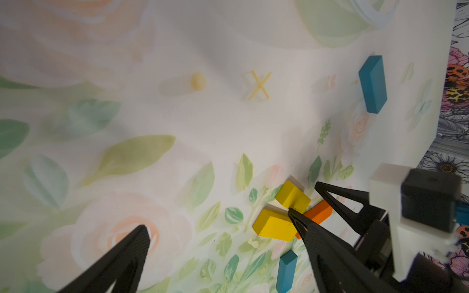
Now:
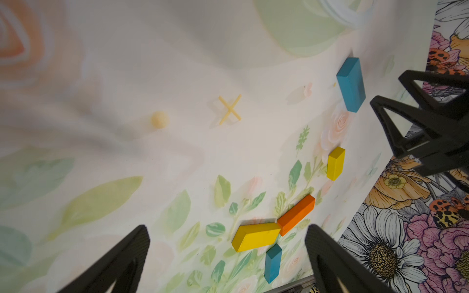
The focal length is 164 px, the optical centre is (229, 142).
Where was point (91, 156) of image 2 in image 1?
[135, 105]
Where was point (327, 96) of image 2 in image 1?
[349, 92]
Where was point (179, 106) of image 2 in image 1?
[216, 72]
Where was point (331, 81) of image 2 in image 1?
[353, 77]
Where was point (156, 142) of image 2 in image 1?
[192, 104]
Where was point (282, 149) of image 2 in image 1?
[304, 139]
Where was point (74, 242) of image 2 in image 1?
[105, 194]
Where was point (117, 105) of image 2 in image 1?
[164, 58]
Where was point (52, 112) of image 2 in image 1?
[111, 54]
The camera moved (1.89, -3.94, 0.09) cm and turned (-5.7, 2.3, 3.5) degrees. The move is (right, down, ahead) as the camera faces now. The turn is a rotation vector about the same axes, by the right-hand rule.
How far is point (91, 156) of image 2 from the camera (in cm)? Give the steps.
In image 1: (135, 105)
Lens distortion: small
With the camera's turn undone = (135, 105) rotated by (5.7, -2.3, -3.5) degrees = (121, 93)
Disparity in y = 93 - 156 = -63 px
Pixels from centre = 93 - 142 = -49 px
Depth = (focal length × move down - pixels from centre × move ahead) / disparity = (164 × (-3.94) - (-49) × 0.09) / (-63) = (-646.16 - (-4.41)) / (-63) = -641.75 / (-63) = 10.2 cm
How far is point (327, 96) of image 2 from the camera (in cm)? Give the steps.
In image 1: (349, 92)
Lens distortion: small
With the camera's turn undone = (349, 92) rotated by (5.7, -2.3, -3.5) degrees = (340, 68)
Disparity in y = 68 - 96 = -28 px
Pixels from centre = 68 - 142 = -74 px
Depth = (focal length × move down - pixels from centre × move ahead) / disparity = (164 × (-3.94) - (-74) × 0.09) / (-28) = (-646.16 - (-6.66)) / (-28) = -639.5 / (-28) = 22.8 cm
